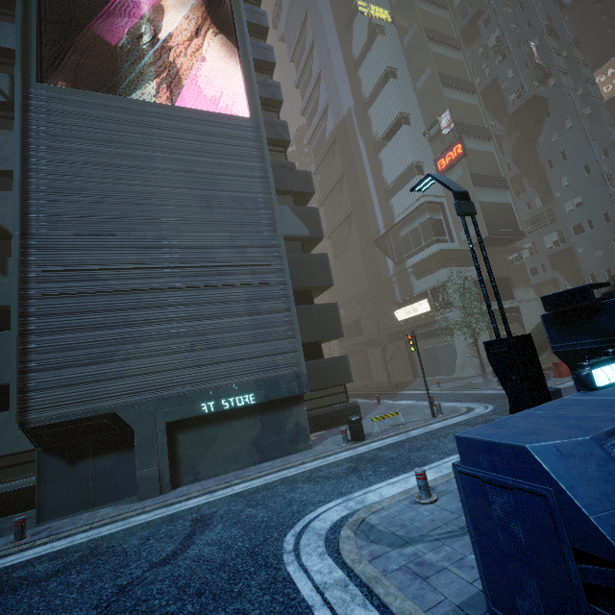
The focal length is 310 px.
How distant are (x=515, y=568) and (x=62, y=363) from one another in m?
11.9

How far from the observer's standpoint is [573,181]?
36094 mm

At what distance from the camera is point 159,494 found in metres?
9.77

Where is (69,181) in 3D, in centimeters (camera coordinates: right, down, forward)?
(-862, -458, 1115)

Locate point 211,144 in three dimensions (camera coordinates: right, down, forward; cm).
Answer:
(-425, -724, 1367)

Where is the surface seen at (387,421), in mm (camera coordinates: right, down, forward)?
(3865, 5485, 14812)

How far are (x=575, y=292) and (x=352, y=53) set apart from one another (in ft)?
149

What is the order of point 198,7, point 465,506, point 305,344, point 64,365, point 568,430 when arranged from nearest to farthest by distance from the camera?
point 568,430, point 465,506, point 64,365, point 305,344, point 198,7

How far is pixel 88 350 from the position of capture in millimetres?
10086

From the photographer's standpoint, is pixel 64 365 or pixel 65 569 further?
pixel 64 365

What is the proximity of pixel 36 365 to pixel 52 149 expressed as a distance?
7.80 meters

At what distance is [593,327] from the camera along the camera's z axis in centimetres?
753

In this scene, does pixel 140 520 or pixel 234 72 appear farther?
pixel 234 72

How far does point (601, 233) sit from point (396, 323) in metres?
24.4

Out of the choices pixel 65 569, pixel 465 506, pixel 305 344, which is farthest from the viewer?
pixel 305 344

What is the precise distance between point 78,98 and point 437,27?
40321 millimetres

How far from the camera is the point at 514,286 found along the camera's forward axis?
106 feet

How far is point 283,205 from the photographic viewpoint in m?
18.4

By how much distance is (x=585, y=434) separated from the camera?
9.97 feet

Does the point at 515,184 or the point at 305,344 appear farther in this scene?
the point at 515,184

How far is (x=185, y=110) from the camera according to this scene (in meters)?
13.6

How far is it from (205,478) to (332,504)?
18.1ft

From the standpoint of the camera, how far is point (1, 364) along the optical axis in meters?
11.5
